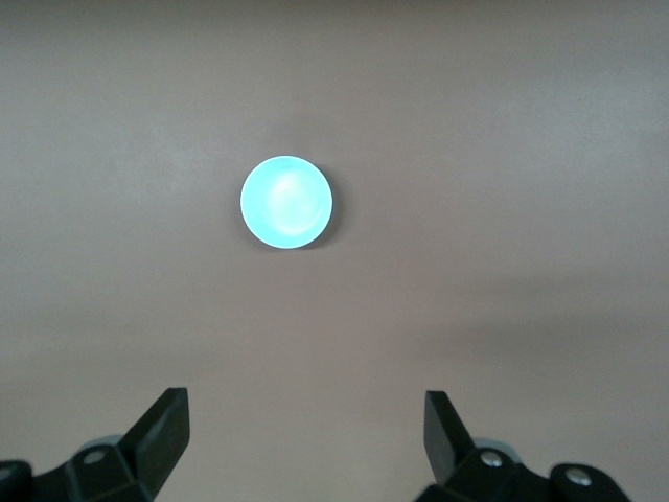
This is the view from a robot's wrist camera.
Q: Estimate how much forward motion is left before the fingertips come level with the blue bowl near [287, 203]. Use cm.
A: 41.5
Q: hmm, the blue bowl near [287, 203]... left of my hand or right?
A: left
